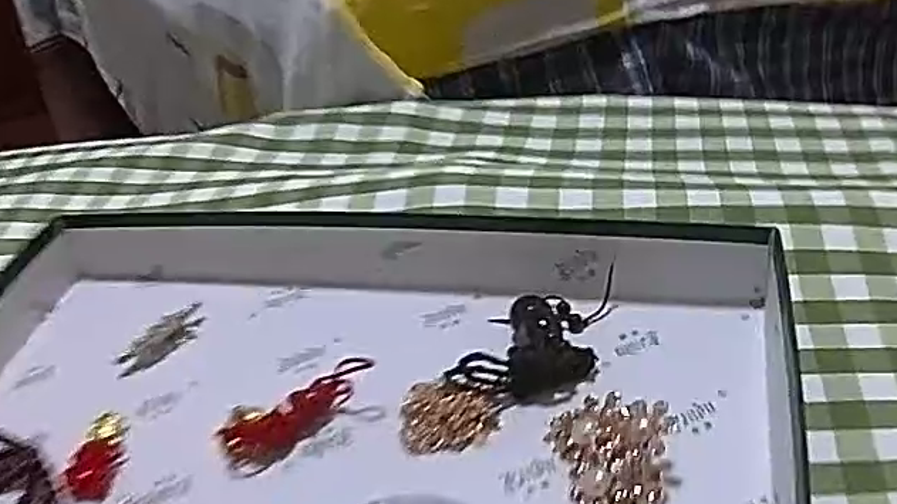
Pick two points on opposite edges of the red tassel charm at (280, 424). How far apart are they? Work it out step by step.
Actual size ≈ 5.2 cm
Opposite edges: (222, 451), (352, 392)
Size in pixels = √((352 - 222)² + (451 - 392)²) = 143 px
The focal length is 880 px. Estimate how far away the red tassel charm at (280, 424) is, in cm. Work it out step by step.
Distance = focal length · actual size / size in pixels = 880 · 5.2 / 143 = 32.0 cm
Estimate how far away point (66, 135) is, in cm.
177.9
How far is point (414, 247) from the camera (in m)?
0.351
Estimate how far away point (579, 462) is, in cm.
28.1
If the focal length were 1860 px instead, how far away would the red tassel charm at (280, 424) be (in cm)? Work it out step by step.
Distance = focal length · actual size / size in pixels = 1860 · 5.2 / 143 = 67.6 cm
